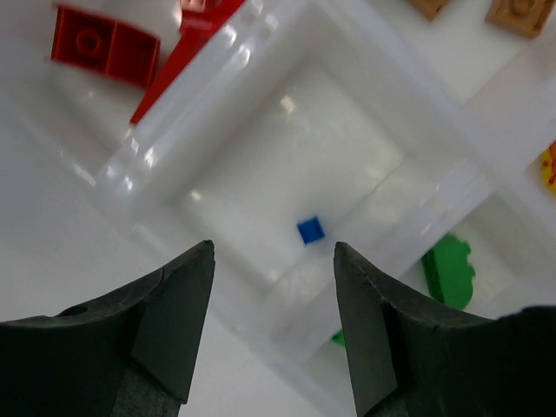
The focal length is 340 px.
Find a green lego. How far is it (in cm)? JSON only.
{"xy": [448, 271], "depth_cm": 21.2}
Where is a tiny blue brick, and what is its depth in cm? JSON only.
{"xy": [311, 232], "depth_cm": 23.6}
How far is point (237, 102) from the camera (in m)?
0.182
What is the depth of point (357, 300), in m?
0.100
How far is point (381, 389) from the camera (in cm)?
7.5
